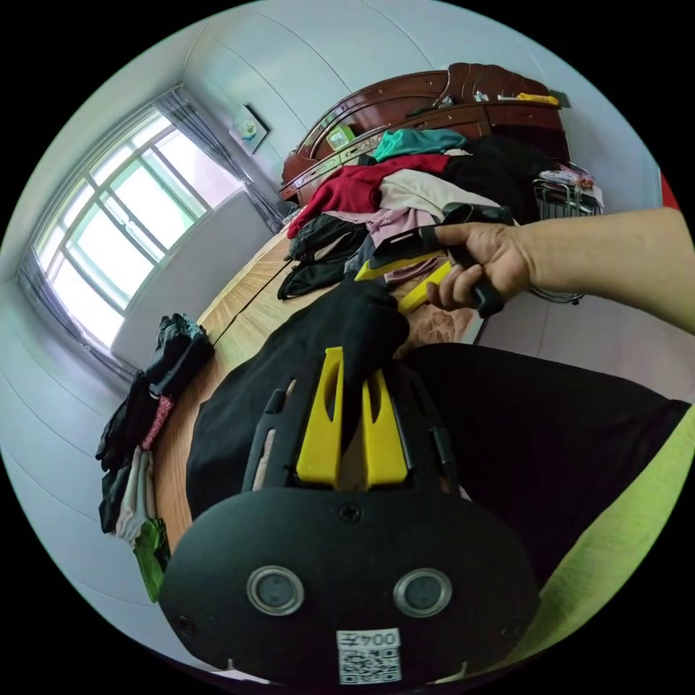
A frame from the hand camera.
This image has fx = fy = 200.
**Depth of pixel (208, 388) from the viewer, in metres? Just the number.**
0.734

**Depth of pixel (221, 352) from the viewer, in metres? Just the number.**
0.861

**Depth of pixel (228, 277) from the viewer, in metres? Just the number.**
2.494

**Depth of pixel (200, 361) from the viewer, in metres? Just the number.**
0.884

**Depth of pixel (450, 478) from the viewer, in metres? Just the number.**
0.059

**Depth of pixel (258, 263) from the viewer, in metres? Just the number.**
1.518

